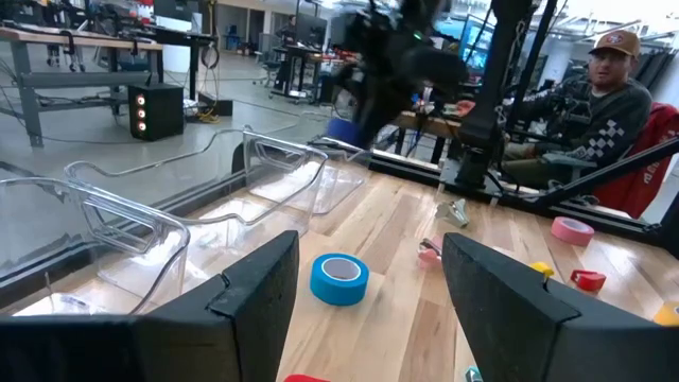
From this photo, how wide is the blue tape roll near 341,272?
A) 5.9 cm B) 11.9 cm
A
What depth does the camera see the blue tape roll near 341,272 at?
A) 21.3 cm B) 37.2 cm
B
